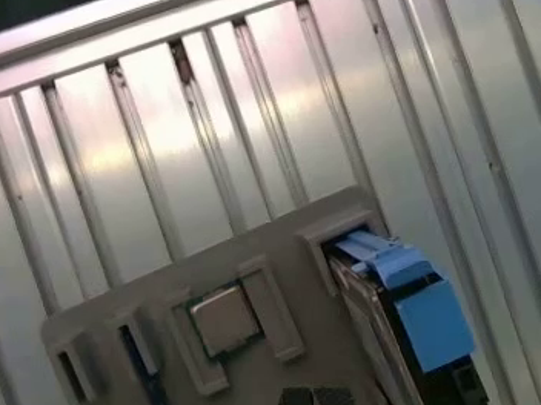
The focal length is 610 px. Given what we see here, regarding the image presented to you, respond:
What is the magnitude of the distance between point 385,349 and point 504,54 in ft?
0.726

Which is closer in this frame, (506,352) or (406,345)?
(406,345)

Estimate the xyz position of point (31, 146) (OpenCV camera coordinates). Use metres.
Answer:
(-0.142, -0.034, 0.362)

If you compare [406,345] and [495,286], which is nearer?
[406,345]

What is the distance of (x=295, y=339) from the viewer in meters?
0.346

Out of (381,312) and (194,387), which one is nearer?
(381,312)

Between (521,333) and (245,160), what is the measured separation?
0.199m

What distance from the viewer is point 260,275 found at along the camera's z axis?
1.144ft

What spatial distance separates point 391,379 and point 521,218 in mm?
158

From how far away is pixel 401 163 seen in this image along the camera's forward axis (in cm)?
36.7

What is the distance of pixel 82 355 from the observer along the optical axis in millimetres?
338

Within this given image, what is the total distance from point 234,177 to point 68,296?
121mm

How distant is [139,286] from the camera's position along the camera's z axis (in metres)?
0.354

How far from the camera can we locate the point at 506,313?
0.370 meters

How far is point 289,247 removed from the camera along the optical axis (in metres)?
0.356

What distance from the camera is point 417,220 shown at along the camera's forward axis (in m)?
0.367

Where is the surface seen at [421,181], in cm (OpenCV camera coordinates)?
(9.2, -1.3, 36.7)

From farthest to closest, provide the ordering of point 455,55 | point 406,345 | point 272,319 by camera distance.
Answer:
point 455,55
point 272,319
point 406,345

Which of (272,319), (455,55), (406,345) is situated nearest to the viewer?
(406,345)

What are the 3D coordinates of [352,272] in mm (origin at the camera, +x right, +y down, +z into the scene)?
(33, 28, 248)

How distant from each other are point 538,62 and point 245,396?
0.880 feet

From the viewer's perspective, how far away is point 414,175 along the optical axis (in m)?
0.367

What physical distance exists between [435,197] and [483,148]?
0.043m
